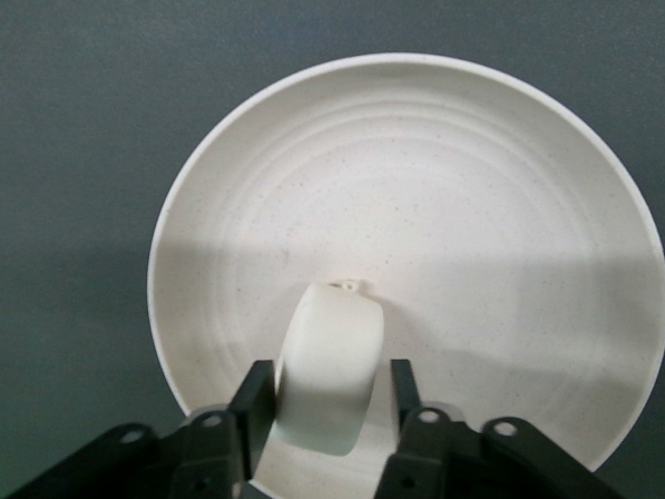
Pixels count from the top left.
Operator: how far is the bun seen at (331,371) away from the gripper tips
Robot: approximately 23 millimeters
